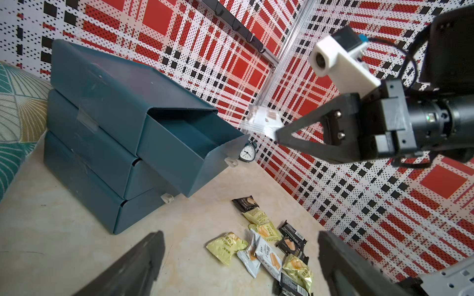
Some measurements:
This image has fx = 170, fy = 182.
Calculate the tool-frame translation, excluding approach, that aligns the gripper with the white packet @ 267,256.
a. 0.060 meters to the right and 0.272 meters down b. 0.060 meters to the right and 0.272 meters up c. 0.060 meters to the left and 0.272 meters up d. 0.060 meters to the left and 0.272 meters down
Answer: a
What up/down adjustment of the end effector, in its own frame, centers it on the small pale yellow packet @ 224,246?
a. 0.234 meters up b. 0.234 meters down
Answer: b
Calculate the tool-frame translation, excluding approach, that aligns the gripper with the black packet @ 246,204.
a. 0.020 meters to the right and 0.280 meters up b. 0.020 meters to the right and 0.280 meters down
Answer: b
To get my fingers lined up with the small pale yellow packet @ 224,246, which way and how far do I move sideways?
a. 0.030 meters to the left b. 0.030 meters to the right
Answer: a
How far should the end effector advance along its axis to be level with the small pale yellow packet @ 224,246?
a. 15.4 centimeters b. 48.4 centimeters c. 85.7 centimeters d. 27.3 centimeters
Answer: a
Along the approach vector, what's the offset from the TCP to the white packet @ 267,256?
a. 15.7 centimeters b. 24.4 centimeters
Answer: a
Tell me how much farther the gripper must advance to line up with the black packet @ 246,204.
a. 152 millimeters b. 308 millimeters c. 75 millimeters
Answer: b
